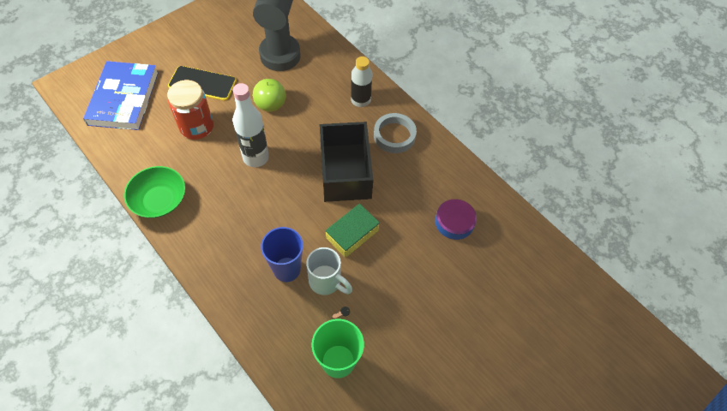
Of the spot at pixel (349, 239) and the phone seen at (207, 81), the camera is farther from the phone seen at (207, 81).
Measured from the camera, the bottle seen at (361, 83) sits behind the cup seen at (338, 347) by 0.7 ft.
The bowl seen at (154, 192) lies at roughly 4.3 ft from the camera.
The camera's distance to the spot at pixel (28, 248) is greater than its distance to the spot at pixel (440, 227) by 2.8 ft.
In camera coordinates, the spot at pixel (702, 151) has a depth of 7.9 ft.
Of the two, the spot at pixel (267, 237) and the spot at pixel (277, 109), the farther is the spot at pixel (277, 109).
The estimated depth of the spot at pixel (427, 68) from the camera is 8.5 ft.
